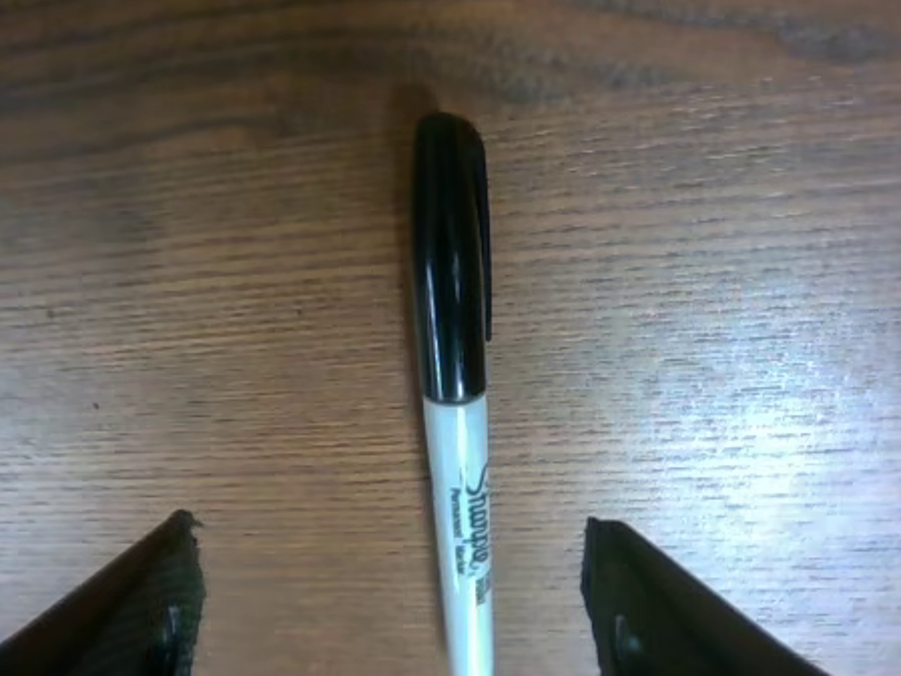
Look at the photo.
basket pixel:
No basket visible
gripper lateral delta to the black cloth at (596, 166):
Black cloth not found
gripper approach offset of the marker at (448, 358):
3 centimetres
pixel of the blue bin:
Not found
